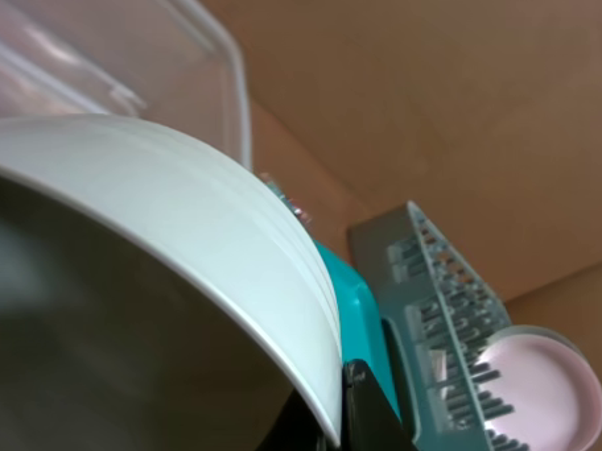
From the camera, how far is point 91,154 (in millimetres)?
77

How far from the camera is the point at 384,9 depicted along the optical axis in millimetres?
534

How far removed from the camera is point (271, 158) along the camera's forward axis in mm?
559

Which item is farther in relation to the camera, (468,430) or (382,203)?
(382,203)

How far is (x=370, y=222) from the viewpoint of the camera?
2.088 ft

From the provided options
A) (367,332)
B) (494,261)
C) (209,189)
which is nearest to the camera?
(209,189)

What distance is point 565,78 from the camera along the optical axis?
62.7 cm

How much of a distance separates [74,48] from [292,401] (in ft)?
1.180

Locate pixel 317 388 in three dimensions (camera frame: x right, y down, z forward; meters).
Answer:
(0.003, 0.026, 0.068)

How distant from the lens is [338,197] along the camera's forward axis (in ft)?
2.288

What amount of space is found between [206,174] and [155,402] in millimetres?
84

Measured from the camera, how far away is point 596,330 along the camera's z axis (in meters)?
1.023

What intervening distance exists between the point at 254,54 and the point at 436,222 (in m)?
0.499

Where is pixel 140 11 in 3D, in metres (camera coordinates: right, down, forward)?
(-0.118, -0.159, 0.326)

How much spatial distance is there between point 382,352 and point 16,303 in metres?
0.444

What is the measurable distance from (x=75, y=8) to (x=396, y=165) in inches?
20.95

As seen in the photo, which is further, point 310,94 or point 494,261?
point 494,261

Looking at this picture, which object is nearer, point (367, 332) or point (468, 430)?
point (468, 430)

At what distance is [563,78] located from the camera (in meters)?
0.627

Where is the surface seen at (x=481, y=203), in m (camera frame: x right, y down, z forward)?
(0.362, -0.044, 0.832)

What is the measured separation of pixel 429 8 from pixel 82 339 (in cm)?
55.7

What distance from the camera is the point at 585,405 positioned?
597 millimetres

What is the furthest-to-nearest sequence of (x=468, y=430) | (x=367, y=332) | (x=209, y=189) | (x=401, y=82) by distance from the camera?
(x=401, y=82)
(x=367, y=332)
(x=468, y=430)
(x=209, y=189)
